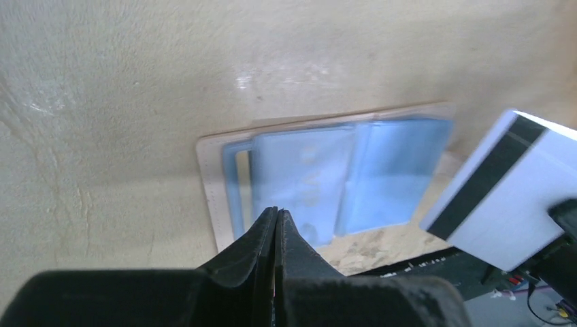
I wonder if the credit card near (503,197) is further away from the camera than the spot at (365,118). (Y/N) Answer: N
I wonder if the spot at (368,150) is further away from the camera than the spot at (190,165). (Y/N) Answer: Y
I wonder if the spot at (413,184) is further away from the camera than the spot at (496,41). (Y/N) Answer: Y
I wonder if the spot at (130,29) is further away from the camera than the spot at (501,231). (Y/N) Answer: N
Calculate the distance from the credit card near (503,197) to the spot at (368,150). Answer: 7.3 centimeters
